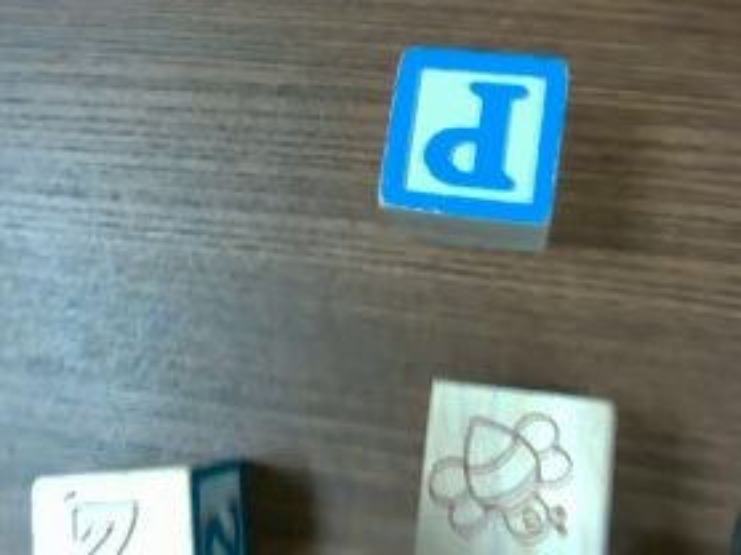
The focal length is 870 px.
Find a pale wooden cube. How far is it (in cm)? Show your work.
Pixel: (513, 518)
Endpoints: (421, 477), (609, 500)
Apparent span = √((609 - 421)² + (500 - 477)²) = 189 px
Physical span ≈ 3.0 cm
Distance = focal length × physical span / apparent span = 870 × 3.0 / 189 = 13.8 cm
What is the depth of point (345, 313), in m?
0.180
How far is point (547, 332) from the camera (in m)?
0.172
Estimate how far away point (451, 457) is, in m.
0.142
